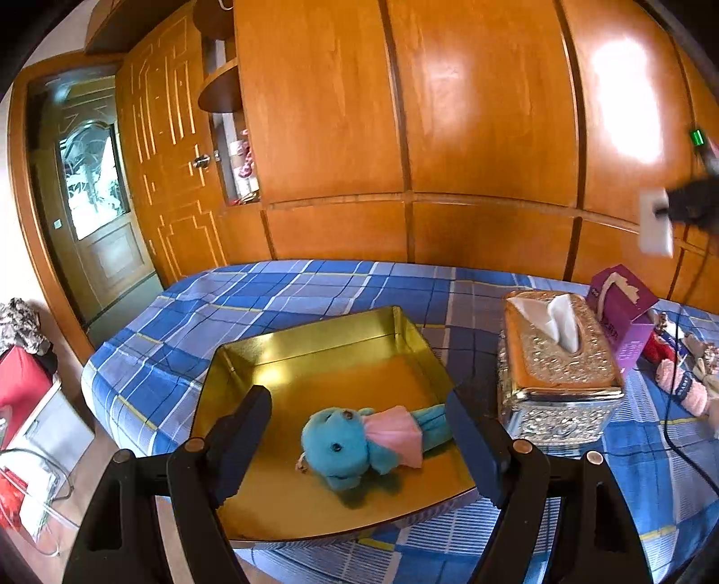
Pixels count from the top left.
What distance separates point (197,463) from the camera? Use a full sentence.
From the lens, point (197,463) is about 63 mm away.
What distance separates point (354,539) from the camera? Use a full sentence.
From the lens, point (354,539) is about 184 mm away.
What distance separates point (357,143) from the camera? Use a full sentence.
From the lens, point (357,143) is about 515 mm away.
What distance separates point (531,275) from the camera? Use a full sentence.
From the lens, point (531,275) is about 539 mm away.
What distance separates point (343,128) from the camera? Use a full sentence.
From the lens, point (343,128) is about 503 mm away.
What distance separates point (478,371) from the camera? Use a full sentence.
From the lens, point (478,371) is about 330 mm away.
